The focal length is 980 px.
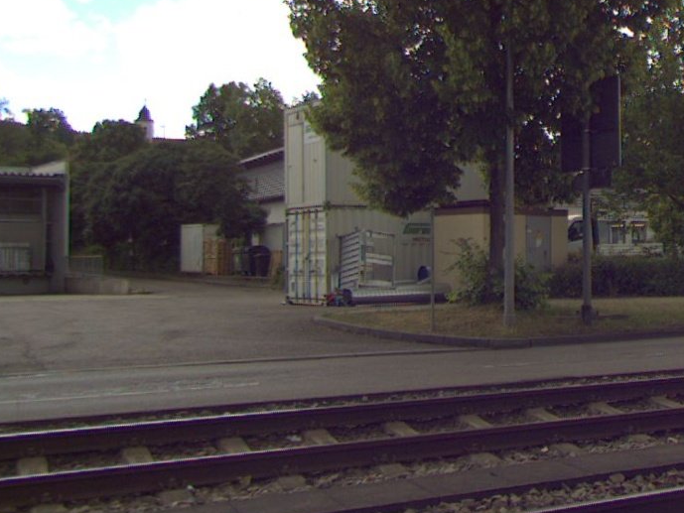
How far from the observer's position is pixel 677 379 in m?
9.10

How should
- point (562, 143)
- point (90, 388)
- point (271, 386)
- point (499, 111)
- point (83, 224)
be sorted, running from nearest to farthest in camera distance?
point (271, 386), point (90, 388), point (499, 111), point (562, 143), point (83, 224)

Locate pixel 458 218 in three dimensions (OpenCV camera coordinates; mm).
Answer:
(3131, -985, 26173)

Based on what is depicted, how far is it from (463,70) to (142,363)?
6.81 m

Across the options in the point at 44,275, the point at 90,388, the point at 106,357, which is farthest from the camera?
the point at 44,275

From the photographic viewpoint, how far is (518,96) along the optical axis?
723 inches

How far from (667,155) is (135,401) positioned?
18.2 metres

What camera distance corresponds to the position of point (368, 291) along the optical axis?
25540mm

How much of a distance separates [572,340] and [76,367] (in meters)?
7.77

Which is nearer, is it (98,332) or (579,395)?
(579,395)

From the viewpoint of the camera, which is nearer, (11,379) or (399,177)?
(11,379)

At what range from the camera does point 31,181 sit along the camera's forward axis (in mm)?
55009

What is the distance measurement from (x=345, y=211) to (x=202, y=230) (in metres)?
27.2

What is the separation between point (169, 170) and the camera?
5647cm

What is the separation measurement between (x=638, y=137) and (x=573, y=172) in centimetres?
1182

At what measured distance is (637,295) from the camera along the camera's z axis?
69.2 feet

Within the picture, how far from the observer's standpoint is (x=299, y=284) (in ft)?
91.4

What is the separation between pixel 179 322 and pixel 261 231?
29767 millimetres

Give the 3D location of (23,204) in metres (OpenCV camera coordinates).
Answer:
(-17.63, -2.88, 60.48)

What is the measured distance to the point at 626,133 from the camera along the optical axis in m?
28.2

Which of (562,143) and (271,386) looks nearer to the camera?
(271,386)

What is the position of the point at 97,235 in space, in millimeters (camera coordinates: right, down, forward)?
(-14929, -1360, 66196)

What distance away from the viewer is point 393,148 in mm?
18175
